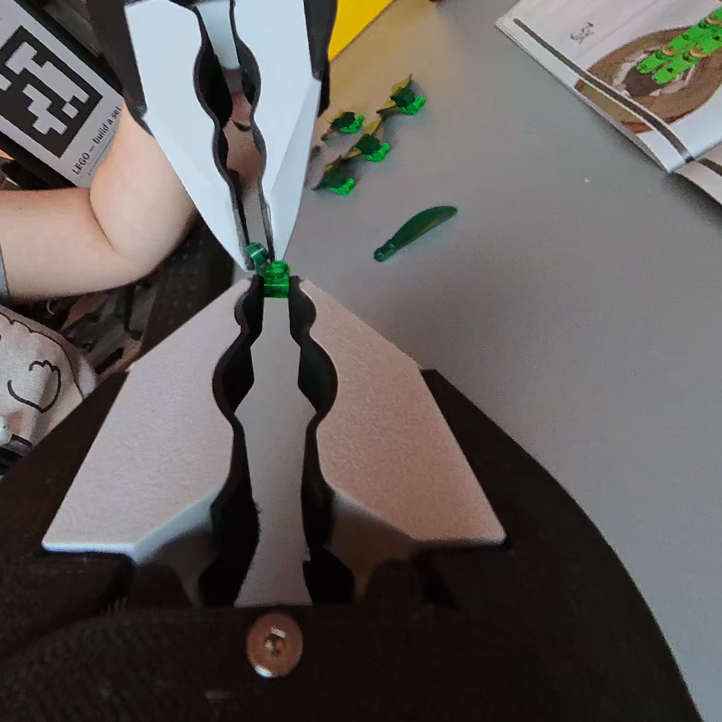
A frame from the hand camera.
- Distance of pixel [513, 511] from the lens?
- 7.5 centimeters
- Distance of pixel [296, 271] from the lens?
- 30.8 centimeters
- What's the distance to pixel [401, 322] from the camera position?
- 22.4 centimeters
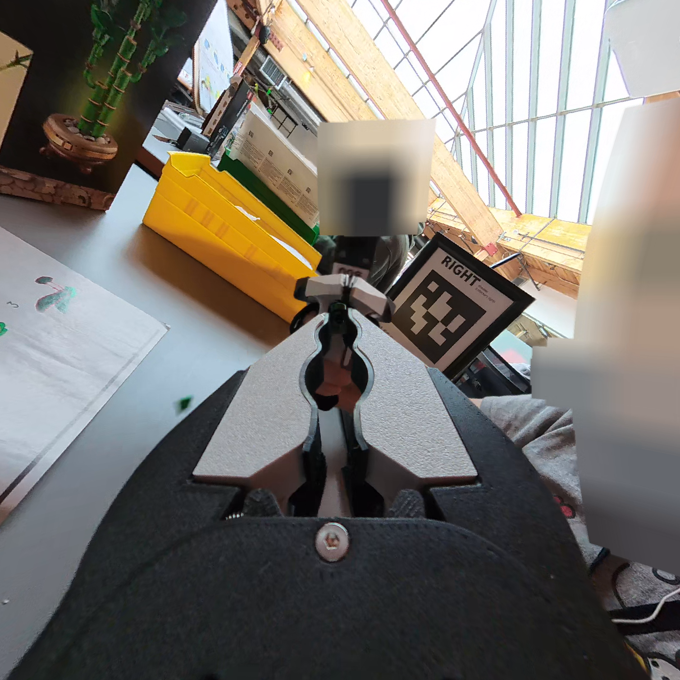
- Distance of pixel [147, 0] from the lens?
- 24.2 centimeters
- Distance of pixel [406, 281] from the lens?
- 68.1 centimeters
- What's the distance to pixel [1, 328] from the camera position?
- 18.0 centimeters
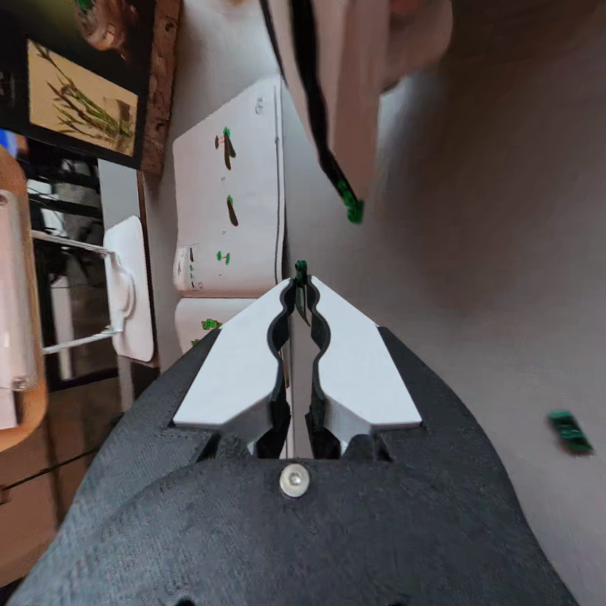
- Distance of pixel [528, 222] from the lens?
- 12.7 centimeters
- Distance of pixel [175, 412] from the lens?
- 6.7 centimeters
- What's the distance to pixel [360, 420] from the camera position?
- 6.5 centimeters
